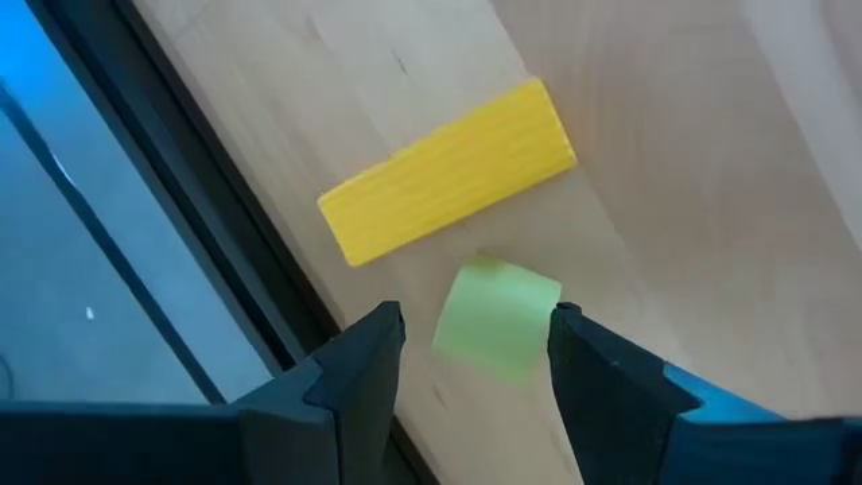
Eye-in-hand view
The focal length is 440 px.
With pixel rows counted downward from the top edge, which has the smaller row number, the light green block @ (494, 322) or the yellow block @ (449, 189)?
the yellow block
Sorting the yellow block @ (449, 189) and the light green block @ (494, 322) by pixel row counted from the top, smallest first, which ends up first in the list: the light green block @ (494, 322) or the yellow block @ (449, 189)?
the yellow block
